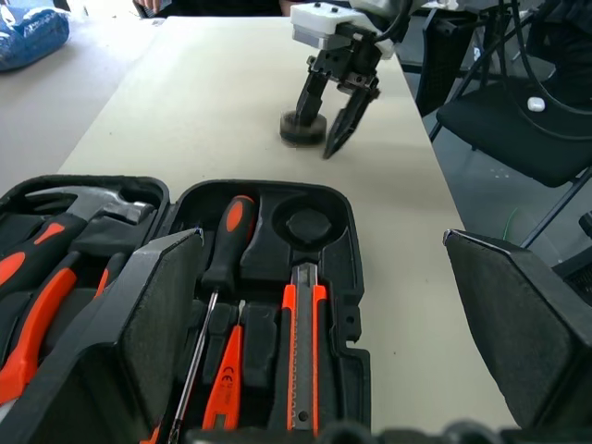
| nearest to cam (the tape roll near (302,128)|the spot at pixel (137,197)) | spot at pixel (137,197) |
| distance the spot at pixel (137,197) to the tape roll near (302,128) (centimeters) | 17.8 |
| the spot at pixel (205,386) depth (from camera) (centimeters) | 20.4 |
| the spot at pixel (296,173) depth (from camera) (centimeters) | 35.8 |
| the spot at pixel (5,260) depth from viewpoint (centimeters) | 24.8 |
